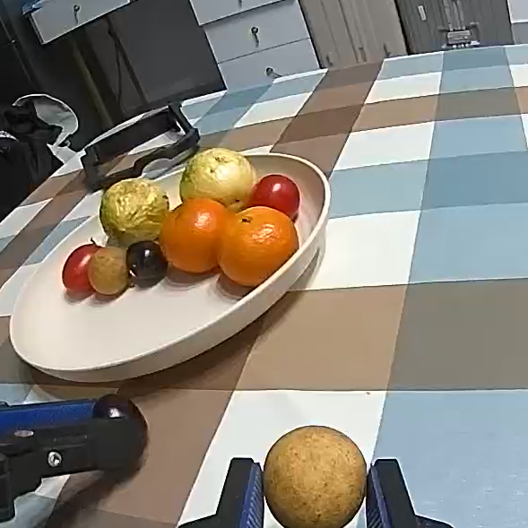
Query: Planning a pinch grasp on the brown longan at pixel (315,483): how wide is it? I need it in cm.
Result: About 2.5 cm.
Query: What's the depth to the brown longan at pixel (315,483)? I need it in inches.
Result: About 4.6 in.
